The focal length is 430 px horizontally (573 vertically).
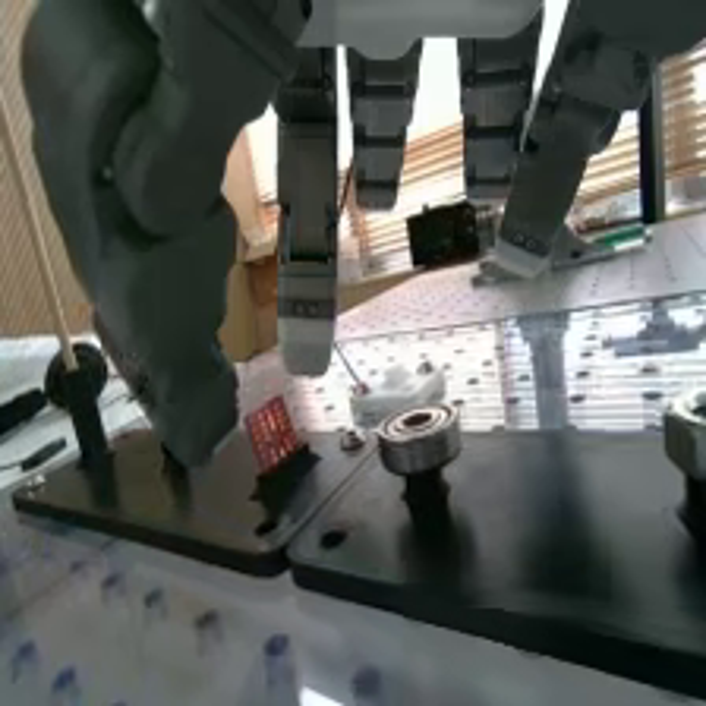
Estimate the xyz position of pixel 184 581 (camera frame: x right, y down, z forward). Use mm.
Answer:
(-54, 54, 133)

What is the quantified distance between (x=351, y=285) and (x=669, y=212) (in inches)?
73.22

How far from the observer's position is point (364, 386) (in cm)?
22.9

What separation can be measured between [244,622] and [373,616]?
35 millimetres

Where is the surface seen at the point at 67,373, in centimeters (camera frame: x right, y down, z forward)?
(-15.7, 0.9, 23.3)

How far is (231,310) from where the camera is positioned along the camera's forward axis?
3.39 metres

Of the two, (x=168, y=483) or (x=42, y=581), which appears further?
(x=168, y=483)

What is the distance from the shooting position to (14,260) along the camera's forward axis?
215.6 centimetres

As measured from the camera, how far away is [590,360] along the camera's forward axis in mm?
206

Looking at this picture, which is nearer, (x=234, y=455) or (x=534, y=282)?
(x=234, y=455)

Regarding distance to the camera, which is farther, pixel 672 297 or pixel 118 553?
pixel 672 297

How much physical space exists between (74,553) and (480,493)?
0.514 feet

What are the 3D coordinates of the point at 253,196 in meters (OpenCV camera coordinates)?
(-0.885, -0.996, 3.679)

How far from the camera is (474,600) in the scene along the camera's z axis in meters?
0.09

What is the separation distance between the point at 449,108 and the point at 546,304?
2.62 m

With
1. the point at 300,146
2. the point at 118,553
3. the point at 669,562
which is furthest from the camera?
the point at 118,553

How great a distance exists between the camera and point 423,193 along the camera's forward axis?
2.85m

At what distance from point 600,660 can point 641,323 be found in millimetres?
205

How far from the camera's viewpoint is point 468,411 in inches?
7.52

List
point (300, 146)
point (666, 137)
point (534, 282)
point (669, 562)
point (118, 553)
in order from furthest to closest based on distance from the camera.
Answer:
point (666, 137) → point (534, 282) → point (118, 553) → point (300, 146) → point (669, 562)

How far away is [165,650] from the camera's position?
108 mm

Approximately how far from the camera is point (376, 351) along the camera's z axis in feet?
1.12
